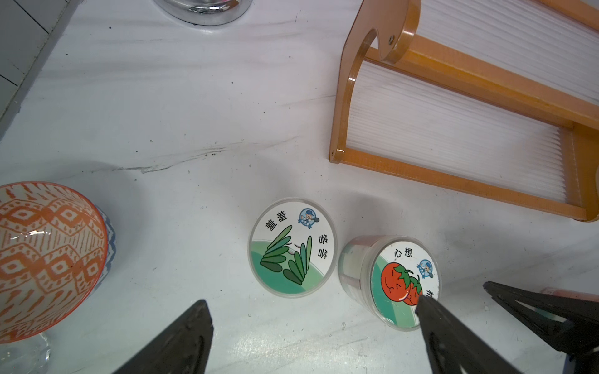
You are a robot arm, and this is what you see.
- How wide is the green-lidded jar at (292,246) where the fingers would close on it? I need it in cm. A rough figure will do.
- 8 cm
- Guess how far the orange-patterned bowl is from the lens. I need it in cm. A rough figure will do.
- 15 cm
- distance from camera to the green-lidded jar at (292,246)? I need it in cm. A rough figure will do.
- 18 cm
